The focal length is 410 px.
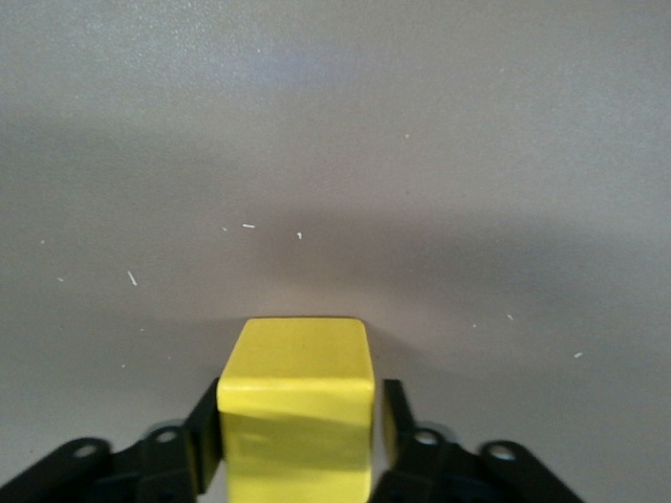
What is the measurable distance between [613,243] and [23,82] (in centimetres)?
23.7

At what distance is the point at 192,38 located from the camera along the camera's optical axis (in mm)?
145

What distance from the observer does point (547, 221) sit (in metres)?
0.16

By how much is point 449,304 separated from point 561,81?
9.5 centimetres

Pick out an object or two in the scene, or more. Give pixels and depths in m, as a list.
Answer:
- yellow block (298, 405): 0.127 m

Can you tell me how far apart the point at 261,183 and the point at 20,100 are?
0.09 meters

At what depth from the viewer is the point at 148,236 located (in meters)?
0.16

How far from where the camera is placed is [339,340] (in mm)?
154

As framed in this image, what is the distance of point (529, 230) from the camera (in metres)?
0.16

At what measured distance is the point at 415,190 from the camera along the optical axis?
159mm

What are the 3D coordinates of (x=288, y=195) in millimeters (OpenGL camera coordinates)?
(-19, 23, -159)

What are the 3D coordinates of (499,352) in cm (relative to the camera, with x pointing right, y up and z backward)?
(7.1, -4.4, -17.7)

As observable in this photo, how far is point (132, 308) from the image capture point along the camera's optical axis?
172 millimetres

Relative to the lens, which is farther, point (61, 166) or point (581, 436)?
point (581, 436)

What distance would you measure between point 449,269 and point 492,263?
1.8cm

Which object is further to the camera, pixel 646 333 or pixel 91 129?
pixel 646 333

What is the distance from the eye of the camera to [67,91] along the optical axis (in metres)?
0.15
